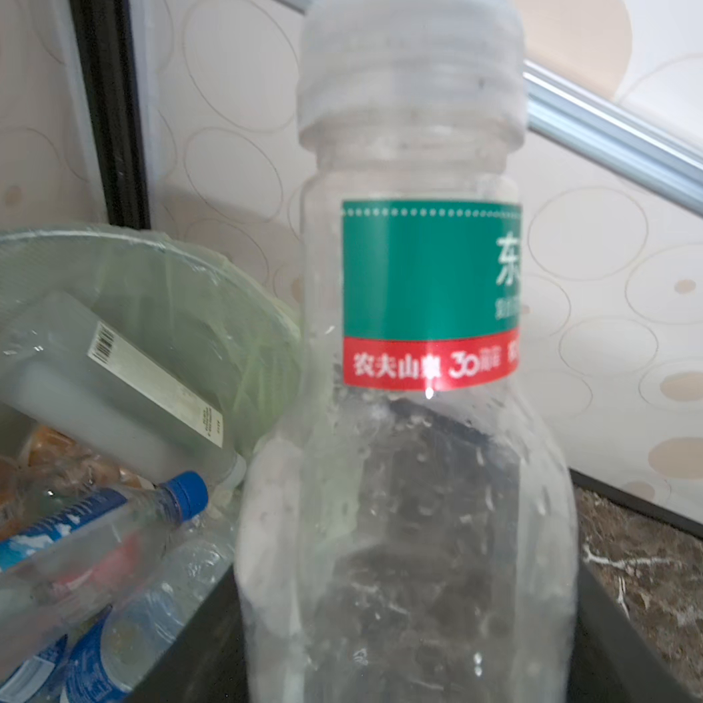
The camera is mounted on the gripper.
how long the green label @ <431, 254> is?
0.029 meters
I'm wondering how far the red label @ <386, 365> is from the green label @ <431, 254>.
0.017 meters
